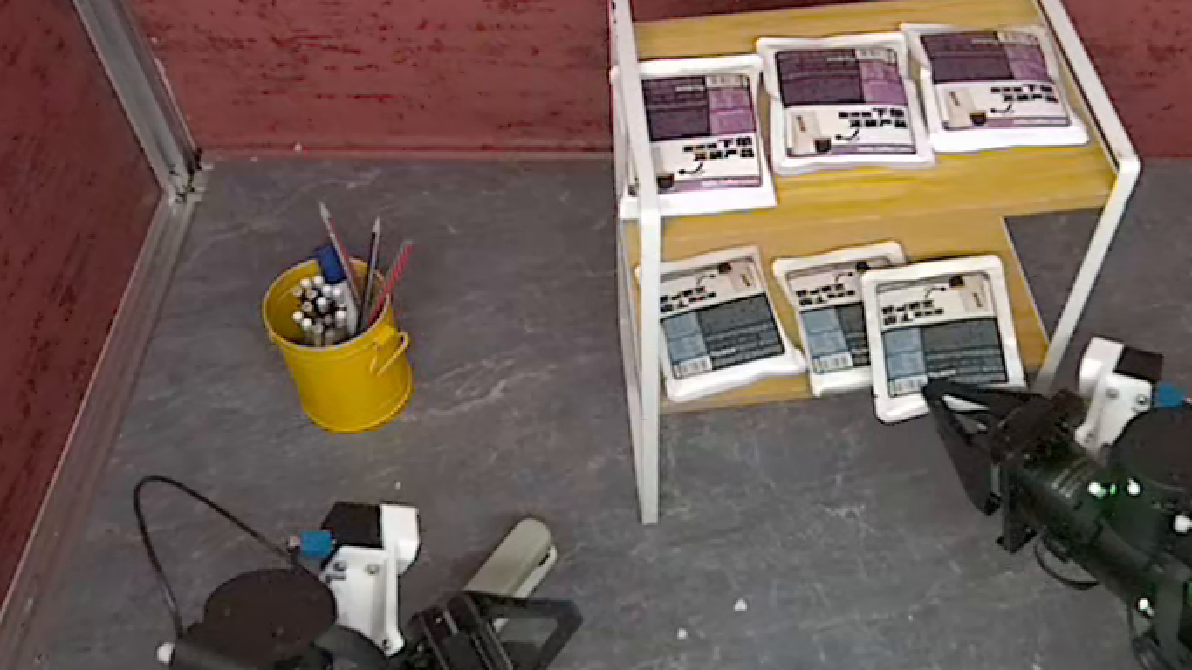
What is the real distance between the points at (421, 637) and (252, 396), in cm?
48.0
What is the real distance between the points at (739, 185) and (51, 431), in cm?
68.5
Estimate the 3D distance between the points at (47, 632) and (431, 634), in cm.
47.8
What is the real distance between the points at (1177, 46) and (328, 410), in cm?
82.4
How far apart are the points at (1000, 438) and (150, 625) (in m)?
0.637
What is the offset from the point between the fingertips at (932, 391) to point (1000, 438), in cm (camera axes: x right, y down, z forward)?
2.3, 1.8, -10.2
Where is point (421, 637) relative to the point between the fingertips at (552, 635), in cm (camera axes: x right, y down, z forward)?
-5.5, -2.4, -9.0
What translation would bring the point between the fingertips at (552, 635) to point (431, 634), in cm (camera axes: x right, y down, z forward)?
-4.9, -2.7, -9.3
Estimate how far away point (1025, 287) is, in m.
0.929
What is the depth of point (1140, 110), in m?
1.236
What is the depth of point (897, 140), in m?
0.771
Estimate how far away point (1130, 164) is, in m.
0.739
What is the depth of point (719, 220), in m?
0.735
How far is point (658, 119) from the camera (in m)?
0.772
